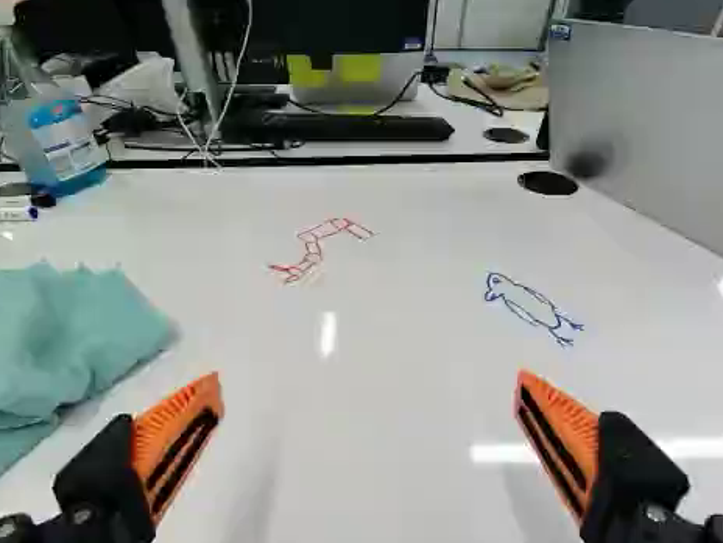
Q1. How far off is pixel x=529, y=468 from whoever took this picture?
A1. Its depth is about 0.230 meters.

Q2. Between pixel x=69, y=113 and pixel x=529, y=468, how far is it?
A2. Somewhere around 0.710 meters.

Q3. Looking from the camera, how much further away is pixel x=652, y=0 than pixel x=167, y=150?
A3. Pixel x=652, y=0 sits 0.885 meters further back.

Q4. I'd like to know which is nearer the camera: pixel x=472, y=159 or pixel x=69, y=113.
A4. Should be pixel x=69, y=113.

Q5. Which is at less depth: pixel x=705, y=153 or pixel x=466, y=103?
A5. Pixel x=705, y=153 is nearer.

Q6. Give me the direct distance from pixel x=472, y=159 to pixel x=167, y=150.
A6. Roughly 0.560 meters in a straight line.

